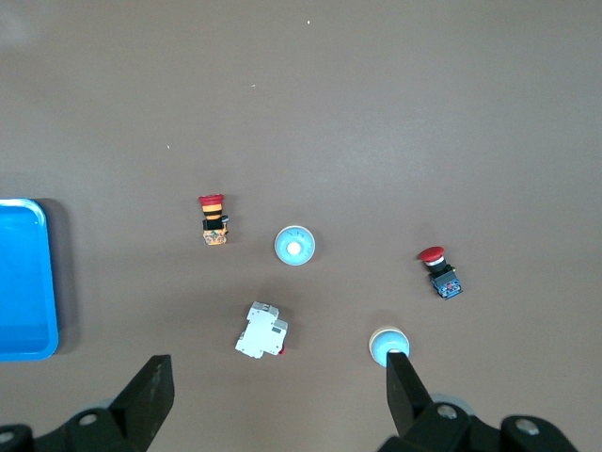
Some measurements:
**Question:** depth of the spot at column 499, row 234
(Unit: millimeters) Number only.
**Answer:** 579

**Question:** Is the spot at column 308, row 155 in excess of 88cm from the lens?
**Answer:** no

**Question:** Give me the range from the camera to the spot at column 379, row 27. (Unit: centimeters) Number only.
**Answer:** 55.4

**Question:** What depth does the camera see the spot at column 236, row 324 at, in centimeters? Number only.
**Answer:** 60.6

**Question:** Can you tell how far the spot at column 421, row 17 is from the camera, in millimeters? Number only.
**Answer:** 550

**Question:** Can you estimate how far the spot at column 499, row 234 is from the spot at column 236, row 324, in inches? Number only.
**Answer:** 17.8

